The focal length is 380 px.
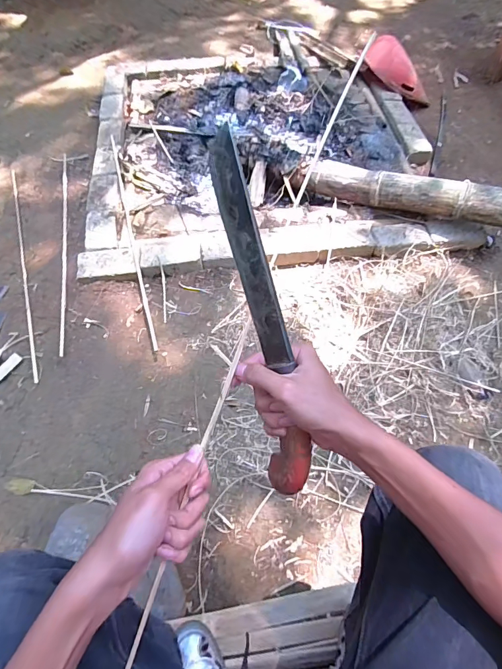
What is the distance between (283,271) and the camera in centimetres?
137.1

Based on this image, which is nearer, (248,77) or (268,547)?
(268,547)

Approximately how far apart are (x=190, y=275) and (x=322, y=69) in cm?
143.1

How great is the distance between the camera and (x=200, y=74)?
198.5 cm

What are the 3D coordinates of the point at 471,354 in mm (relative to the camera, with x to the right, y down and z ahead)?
(676, 62, 1157)

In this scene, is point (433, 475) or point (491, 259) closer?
point (433, 475)

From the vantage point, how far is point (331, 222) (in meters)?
1.420

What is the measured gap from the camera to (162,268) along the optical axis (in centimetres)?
133.4

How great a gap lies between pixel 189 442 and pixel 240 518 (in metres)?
0.235

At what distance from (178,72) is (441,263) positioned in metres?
1.688

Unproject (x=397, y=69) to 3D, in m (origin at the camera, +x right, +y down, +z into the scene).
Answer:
(0.748, -1.351, 1.872)

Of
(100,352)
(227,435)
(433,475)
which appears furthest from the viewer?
(100,352)

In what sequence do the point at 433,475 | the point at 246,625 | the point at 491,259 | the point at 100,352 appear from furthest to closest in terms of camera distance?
the point at 491,259, the point at 100,352, the point at 246,625, the point at 433,475

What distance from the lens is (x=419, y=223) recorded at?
4.659 ft

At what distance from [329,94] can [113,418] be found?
1835 millimetres

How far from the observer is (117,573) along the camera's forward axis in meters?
0.276

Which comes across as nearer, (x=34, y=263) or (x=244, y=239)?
(x=244, y=239)

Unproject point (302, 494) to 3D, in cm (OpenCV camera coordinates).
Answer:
(13.3, 40.6, 98.8)

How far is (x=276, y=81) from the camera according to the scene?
6.394 feet

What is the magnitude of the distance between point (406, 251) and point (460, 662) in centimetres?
121.9

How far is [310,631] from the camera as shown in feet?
2.237

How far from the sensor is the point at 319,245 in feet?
4.432

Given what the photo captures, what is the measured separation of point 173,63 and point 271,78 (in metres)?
0.549
